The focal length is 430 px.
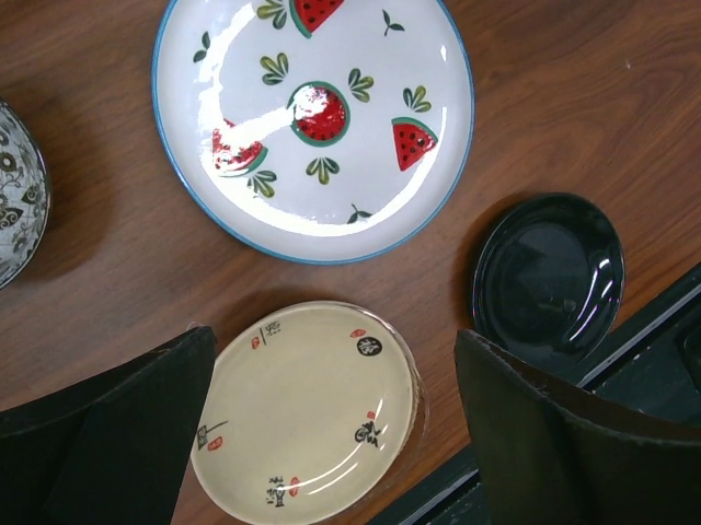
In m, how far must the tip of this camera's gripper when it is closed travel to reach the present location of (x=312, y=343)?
0.143

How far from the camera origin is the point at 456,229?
1.078 feet

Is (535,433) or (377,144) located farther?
(377,144)

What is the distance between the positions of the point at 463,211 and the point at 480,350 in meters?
0.223

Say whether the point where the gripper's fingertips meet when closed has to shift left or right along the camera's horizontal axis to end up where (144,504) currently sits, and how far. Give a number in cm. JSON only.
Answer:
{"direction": "left", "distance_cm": 4.0}

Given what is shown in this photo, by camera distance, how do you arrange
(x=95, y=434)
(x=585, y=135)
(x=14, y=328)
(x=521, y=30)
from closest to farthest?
(x=95, y=434) → (x=14, y=328) → (x=521, y=30) → (x=585, y=135)

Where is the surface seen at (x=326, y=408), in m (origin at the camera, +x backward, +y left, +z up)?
(-0.299, 0.022, -0.100)

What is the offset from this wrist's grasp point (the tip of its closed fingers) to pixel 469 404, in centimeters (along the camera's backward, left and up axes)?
(1.8, -4.2, -1.8)

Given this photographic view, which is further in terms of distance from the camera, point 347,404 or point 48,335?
point 347,404

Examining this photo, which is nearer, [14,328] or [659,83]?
[14,328]

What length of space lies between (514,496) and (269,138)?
23.9 centimetres

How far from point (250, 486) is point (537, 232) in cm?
28.3

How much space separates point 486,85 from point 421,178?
0.305 feet

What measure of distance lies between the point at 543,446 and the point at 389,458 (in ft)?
0.822

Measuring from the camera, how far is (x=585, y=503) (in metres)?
0.068

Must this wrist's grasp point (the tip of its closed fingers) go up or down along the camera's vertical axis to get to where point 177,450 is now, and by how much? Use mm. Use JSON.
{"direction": "down", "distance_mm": 25}

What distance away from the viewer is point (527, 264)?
1.136 feet

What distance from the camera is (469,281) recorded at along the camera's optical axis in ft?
1.111

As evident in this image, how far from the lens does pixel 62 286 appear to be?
255 millimetres

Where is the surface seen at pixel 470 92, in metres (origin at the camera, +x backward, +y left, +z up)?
(-0.294, -0.078, 0.120)

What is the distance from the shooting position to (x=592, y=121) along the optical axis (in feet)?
1.160

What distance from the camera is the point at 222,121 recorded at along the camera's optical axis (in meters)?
0.261

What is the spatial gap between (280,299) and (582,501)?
245mm

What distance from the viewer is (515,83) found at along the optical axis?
32.7 centimetres

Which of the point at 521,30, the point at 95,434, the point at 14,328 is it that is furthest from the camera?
the point at 521,30

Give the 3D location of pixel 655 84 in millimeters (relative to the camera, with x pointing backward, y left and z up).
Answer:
(-368, -260, 158)

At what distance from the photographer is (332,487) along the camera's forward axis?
299 mm
